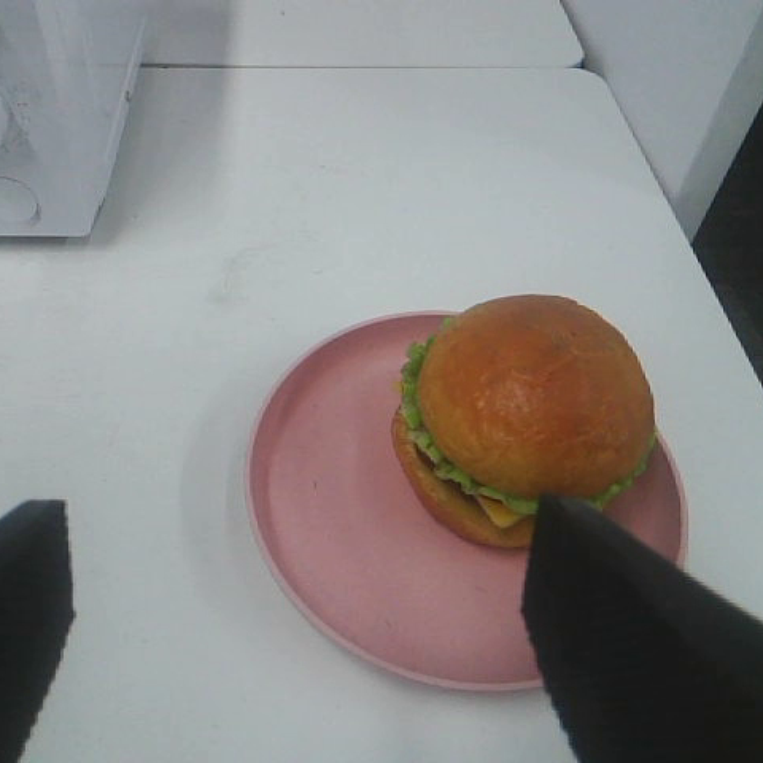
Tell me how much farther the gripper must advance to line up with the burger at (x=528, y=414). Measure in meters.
0.19 metres

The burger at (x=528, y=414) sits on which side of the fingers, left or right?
right

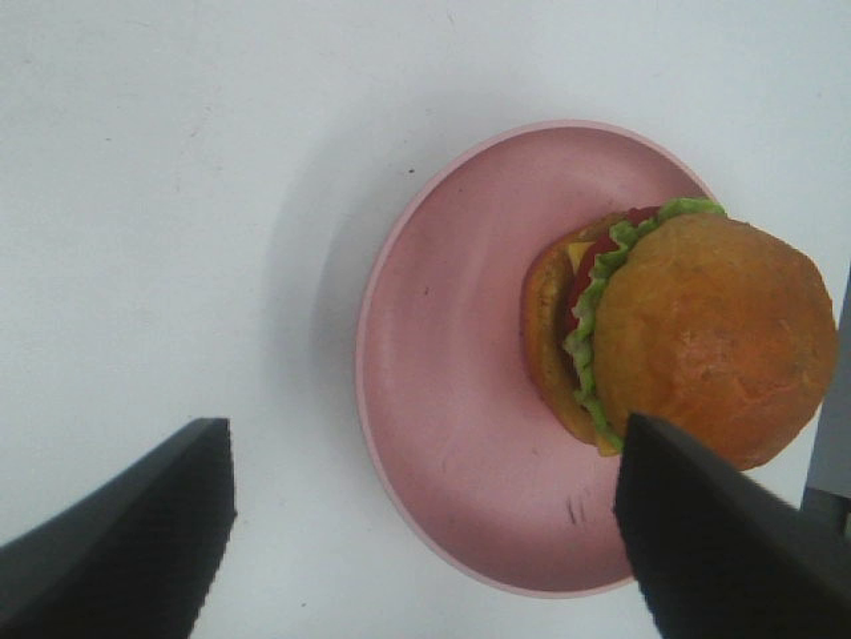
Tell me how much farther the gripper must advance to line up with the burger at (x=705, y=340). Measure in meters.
0.11 metres

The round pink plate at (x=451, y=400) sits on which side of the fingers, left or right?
right

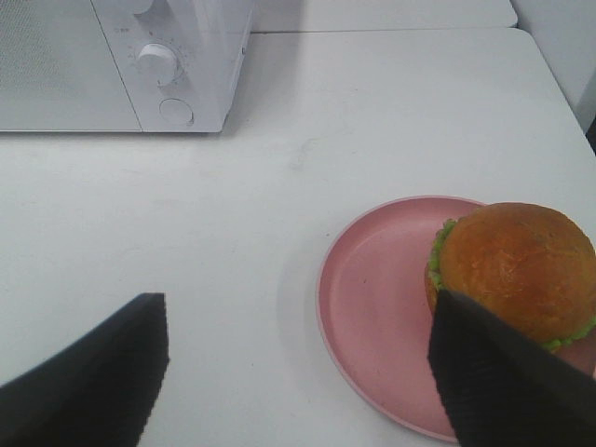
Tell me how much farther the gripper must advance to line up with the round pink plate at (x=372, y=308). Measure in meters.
0.23 metres

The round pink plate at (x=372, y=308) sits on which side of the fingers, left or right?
right

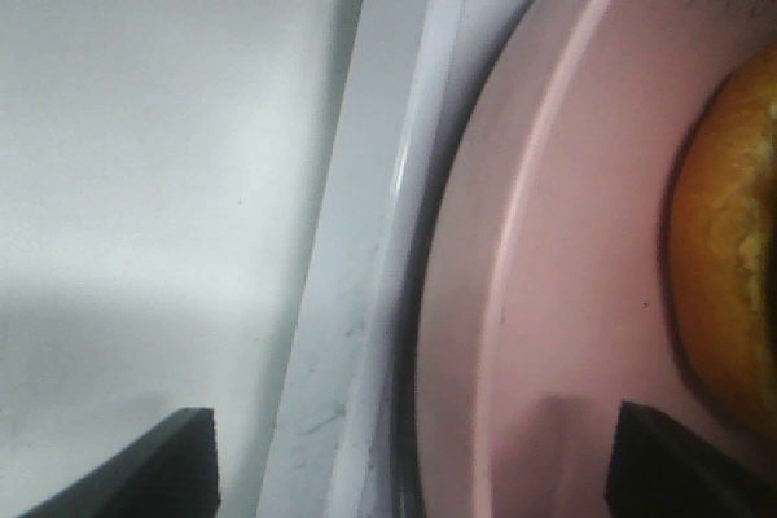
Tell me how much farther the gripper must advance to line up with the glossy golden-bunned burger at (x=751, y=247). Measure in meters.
0.04 metres

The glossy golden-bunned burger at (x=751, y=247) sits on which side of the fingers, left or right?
right

